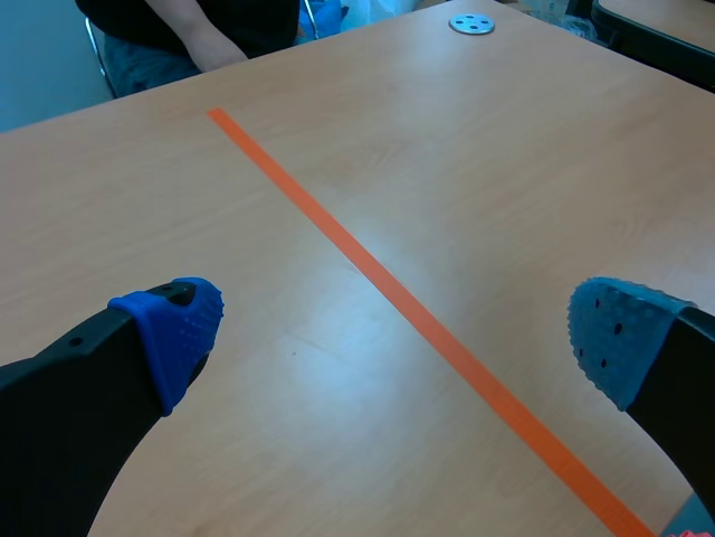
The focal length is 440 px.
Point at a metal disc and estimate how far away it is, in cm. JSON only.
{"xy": [472, 22], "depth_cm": 68.9}
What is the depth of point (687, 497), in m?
0.278
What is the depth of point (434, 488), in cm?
27.7
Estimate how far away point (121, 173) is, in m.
0.449
